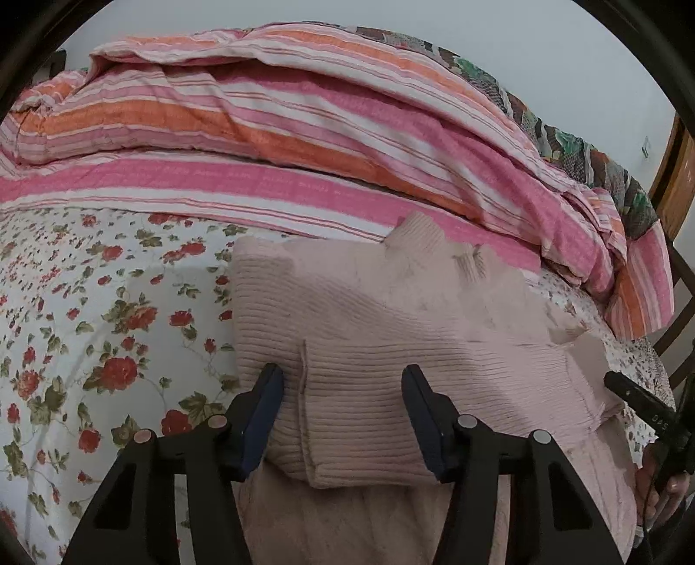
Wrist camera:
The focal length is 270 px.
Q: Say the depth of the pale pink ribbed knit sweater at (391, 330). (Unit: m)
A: 0.142
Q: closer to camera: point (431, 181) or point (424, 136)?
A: point (424, 136)
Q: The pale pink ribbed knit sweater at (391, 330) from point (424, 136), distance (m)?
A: 0.230
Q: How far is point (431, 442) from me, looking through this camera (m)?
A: 0.074
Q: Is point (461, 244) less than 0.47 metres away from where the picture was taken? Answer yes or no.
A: Yes.
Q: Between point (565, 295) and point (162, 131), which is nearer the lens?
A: point (162, 131)
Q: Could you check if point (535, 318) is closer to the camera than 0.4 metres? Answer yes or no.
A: Yes.
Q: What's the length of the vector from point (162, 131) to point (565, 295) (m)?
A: 0.642
